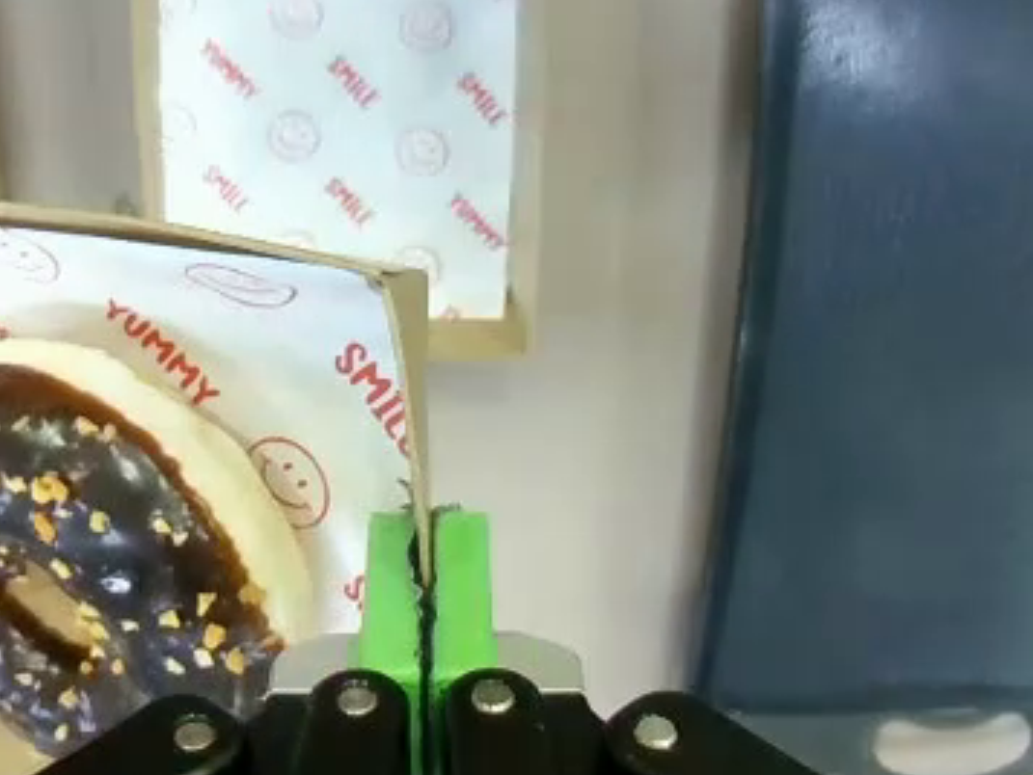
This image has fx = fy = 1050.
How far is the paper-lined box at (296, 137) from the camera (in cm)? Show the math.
Physical size ≈ 14.2 cm
Edges: (143, 137), (536, 137)
Size in pixels = 536 - 143 = 393 px
Depth = focal length * physical size / size in pixels = 1050 * 14.2 / 393 = 37.9 cm
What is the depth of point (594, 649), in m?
0.441
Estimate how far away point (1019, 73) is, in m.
0.318
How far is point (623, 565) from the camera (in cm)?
42.0
